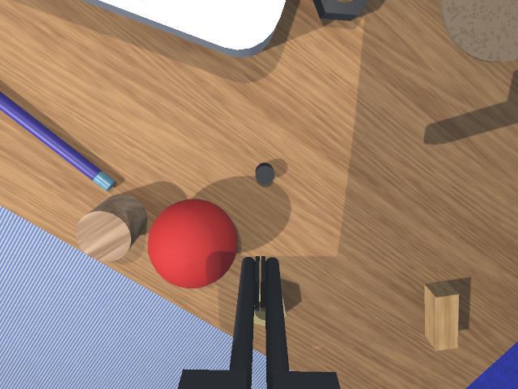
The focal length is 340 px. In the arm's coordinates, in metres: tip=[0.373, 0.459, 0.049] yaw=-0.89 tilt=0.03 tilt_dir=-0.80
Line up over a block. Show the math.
Block: at (441, 315)
Spot straight below the gripper: (256, 185)
Error right in the image: about 0.163 m
Error up in the image: about -0.110 m
Image right, in the arm's axes = (cos(yaw), sin(yaw)) = (cos(-0.89), sin(-0.89)) = (0.629, -0.777)
Image up, in the arm's axes = (-sin(yaw), cos(yaw)) = (0.777, 0.629)
Move = error right * image right + error up * image up = 0.163 * (0.629, -0.777) + (-0.110) * (0.777, 0.629) = (0.017, -0.196) m
New position = tip + move = (0.373, 0.459) + (0.017, -0.196) = (0.390, 0.263) m
Length of the move = sqrt(0.017^2 + (-0.196)^2) = 0.197 m
Lined up already (within 0.02 m)? 0.197 >= 0.02, so no
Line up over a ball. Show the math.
Ball: at (192, 243)
Spot straight below the gripper: (256, 185)
Error right in the image: about -0.042 m
Error up in the image: about -0.022 m
Image right, in the arm's axes = (cos(yaw), sin(yaw)) = (cos(-0.89), sin(-0.89)) = (0.629, -0.777)
Image up, in the arm's axes = (-sin(yaw), cos(yaw)) = (0.777, 0.629)
Move = error right * image right + error up * image up = -0.042 * (0.629, -0.777) + (-0.022) * (0.777, 0.629) = (-0.044, 0.019) m
New position = tip + move = (0.373, 0.459) + (-0.044, 0.019) = (0.329, 0.478) m
Length of the move = sqrt((-0.044)^2 + 0.019^2) = 0.048 m
Lined up already (within 0.02 m)? 0.048 >= 0.02, so no
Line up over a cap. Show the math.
Cap: at (264, 173)
Spot straight below the gripper: (256, 185)
Error right in the image: about 0.006 m
Error up in the image: about 0.013 m
Image right, in the arm's axes = (cos(yaw), sin(yaw)) = (cos(-0.89), sin(-0.89)) = (0.629, -0.777)
Image up, in the arm's axes = (-sin(yaw), cos(yaw)) = (0.777, 0.629)
Move = error right * image right + error up * image up = 0.006 * (0.629, -0.777) + 0.013 * (0.777, 0.629) = (0.014, 0.004) m
New position = tip + move = (0.373, 0.459) + (0.014, 0.004) = (0.387, 0.463) m
Length of the move = sqrt(0.014^2 + 0.004^2) = 0.015 m
Lined up already (within 0.02 m)? 0.015 < 0.02, so yes
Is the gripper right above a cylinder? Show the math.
Cylinder: at (111, 228)
Spot straight below the gripper: (256, 185)
Error right in the image: about -0.105 m
Error up in the image: about -0.022 m
Image right, in the arm's axes = (cos(yaw), sin(yaw)) = (cos(-0.89), sin(-0.89)) = (0.629, -0.777)
Image up, in the arm's axes = (-sin(yaw), cos(yaw)) = (0.777, 0.629)
Move = error right * image right + error up * image up = -0.105 * (0.629, -0.777) + (-0.022) * (0.777, 0.629) = (-0.083, 0.068) m
New position = tip + move = (0.373, 0.459) + (-0.083, 0.068) = (0.290, 0.527) m
Length of the move = sqrt((-0.083)^2 + 0.068^2) = 0.107 m
Lined up (within 0.02 m)? 0.107 >= 0.02, so no
